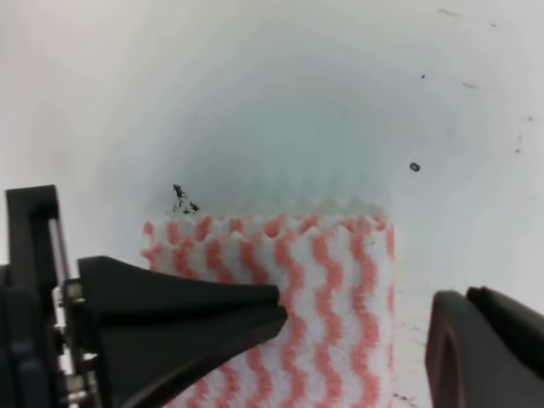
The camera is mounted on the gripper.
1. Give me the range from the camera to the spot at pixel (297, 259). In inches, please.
~7.5 inches
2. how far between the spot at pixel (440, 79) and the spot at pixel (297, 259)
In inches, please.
~3.5 inches
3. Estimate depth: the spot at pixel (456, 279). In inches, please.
~8.0 inches
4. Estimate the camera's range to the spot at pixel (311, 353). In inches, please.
~7.6 inches
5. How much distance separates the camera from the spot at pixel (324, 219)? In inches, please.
~7.9 inches
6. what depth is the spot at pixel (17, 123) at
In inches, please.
~9.6 inches
